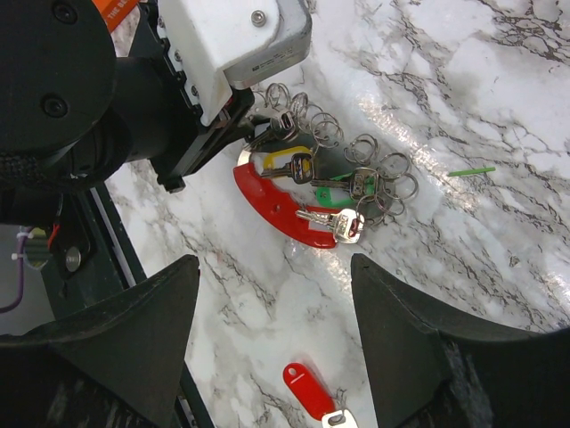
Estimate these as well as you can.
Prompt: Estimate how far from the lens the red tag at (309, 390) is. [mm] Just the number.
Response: 260

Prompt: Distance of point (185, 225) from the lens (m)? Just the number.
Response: 0.349

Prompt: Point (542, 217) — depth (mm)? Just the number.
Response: 209

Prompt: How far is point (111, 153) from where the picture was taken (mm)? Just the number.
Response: 174

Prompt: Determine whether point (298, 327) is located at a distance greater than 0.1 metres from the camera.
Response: yep

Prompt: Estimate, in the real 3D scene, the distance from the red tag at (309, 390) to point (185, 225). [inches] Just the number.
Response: 7.5

